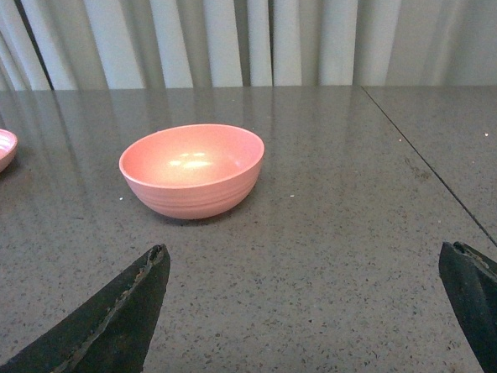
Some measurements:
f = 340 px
Input: What's the straight-line gap from fingertip to the bowl at [191, 171]? Tell me briefly.
Output: About 30.9 cm from the bowl at [191, 171].
